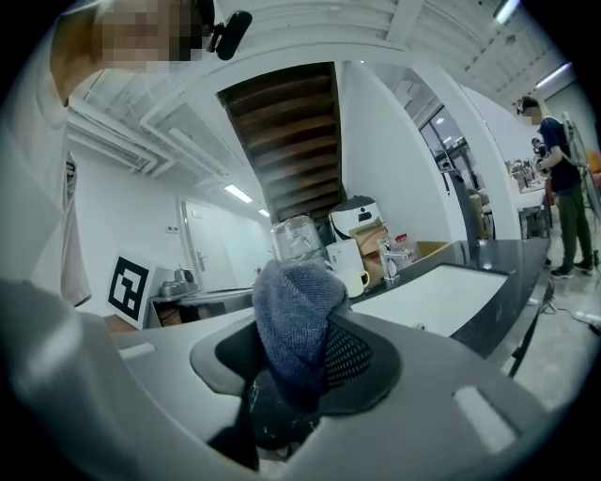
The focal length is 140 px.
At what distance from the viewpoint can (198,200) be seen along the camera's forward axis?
2.275 m

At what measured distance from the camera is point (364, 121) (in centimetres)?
116.2

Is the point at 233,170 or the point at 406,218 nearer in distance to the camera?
the point at 406,218

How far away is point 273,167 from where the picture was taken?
6.195 ft

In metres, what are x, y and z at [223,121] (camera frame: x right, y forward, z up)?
(-0.839, 1.211, 1.290)

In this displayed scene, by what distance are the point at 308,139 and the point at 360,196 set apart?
103.5 cm

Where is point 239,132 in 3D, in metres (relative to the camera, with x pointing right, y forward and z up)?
(-0.662, 1.331, 1.185)

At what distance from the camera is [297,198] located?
93.08 inches

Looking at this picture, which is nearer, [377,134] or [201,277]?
[377,134]

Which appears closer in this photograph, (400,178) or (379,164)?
(400,178)

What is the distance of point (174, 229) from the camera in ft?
5.337

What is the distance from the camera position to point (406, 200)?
3.518 feet

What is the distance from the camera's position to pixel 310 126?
1.450 metres

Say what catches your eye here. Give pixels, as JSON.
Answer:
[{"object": "cloth", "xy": [296, 324]}]

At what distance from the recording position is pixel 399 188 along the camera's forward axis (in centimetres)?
110.5

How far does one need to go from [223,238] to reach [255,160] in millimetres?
1826

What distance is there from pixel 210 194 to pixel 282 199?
65.80 inches

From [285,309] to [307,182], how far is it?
2244mm
